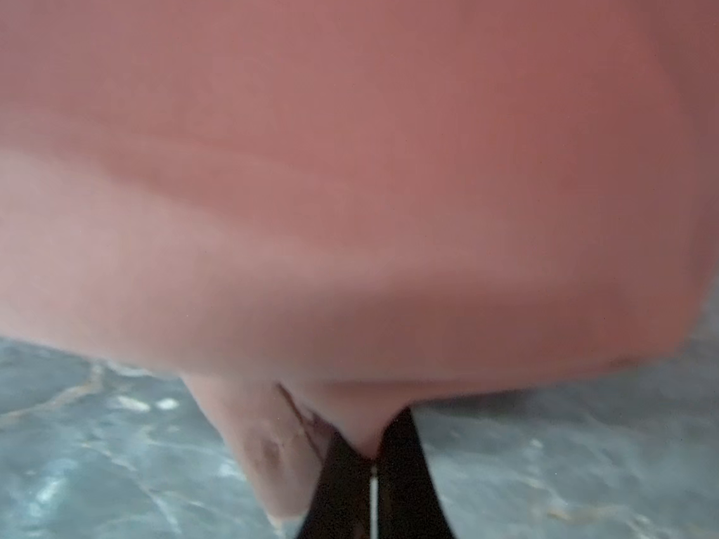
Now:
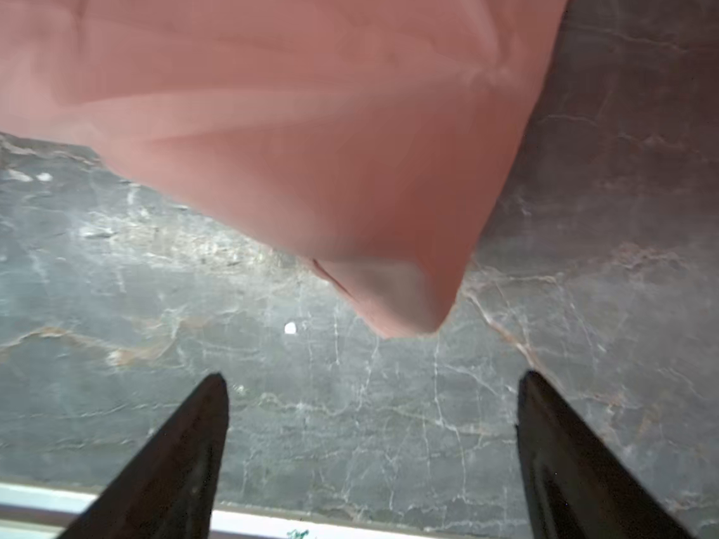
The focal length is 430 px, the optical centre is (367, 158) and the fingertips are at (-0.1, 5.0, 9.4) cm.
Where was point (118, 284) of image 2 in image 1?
[277, 526]
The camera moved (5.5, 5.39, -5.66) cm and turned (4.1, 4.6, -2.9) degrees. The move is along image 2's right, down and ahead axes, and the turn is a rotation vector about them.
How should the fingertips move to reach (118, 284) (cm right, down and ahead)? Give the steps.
In image 1: (277, 526)
Lens distortion: small
Without the rotation = (277, 526) rotated by (-4.1, -4.6, 2.9) degrees = (211, 586)
Shift in y = 586 − 284 = 302 px
Pixels from centre = 586 − 158 = 428 px
Depth = (focal length × move down − pixels from centre × move ahead) ÷ shift = (430 × 5.39 − 428 × (-5.66)) ÷ 302 = (2317.7 − (-2422.48)) ÷ 302 = 4740.18 ÷ 302 = 15.7 cm
Right of the camera ≈ -9.1 cm
Down from the camera ≈ 4.3 cm
From the fingertips = (right, down, depth) − fingertips = (-9.1, 4.3, 15.7) − (-0.1, 5.0, 9.4) = (-9.0, -0.7, 6.3) cm
Would the fingertips close on that exact spot? no
